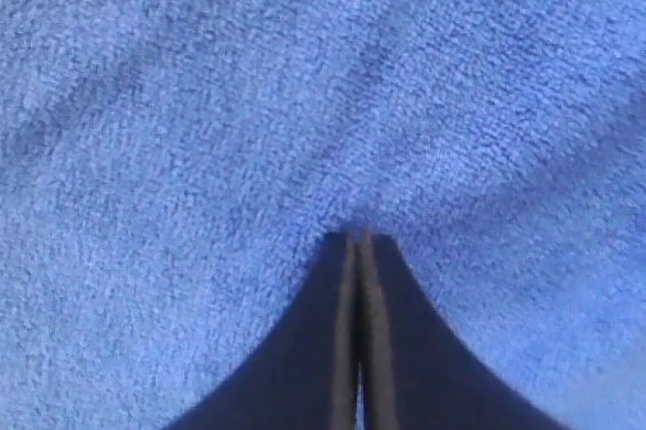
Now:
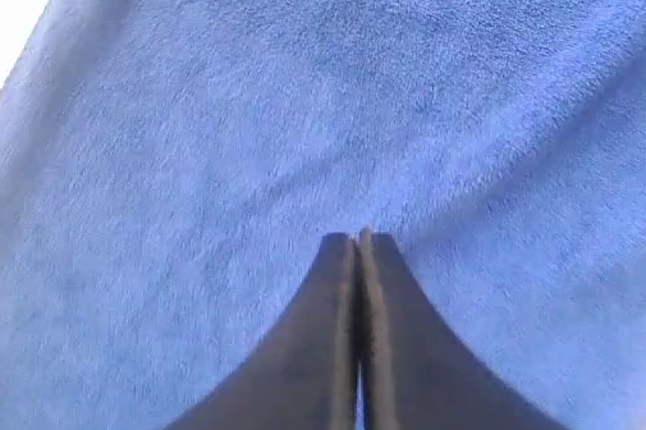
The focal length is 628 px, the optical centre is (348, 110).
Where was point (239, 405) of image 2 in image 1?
on the gripper
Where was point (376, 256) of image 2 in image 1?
on the gripper
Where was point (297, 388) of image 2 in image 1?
on the gripper
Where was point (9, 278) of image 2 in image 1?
out of view
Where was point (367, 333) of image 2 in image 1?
on the gripper
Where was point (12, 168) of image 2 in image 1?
out of view
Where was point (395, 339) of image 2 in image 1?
on the gripper
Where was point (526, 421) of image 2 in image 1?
on the gripper
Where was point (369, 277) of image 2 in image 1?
on the gripper
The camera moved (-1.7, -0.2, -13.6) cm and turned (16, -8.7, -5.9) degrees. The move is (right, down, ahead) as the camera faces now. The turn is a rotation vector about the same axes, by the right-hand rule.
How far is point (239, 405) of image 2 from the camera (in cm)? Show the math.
Same point in image 1: it moves with the camera, so can't triangulate
Depth by eye ≈ 6.6 cm
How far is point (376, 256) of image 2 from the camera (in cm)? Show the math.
Same point in image 1: it moves with the camera, so can't triangulate
Depth by eye ≈ 10.3 cm
